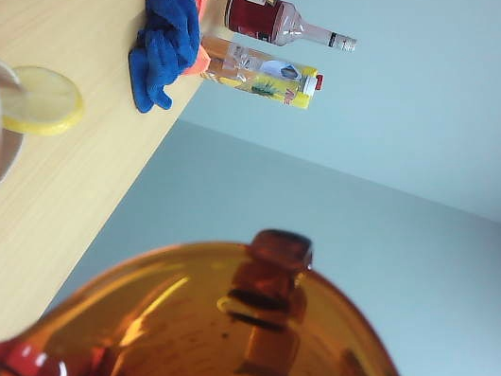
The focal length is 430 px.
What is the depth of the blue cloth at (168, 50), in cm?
55.2
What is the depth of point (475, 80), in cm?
186.7
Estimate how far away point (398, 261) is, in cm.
214.3
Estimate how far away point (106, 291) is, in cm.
7.5
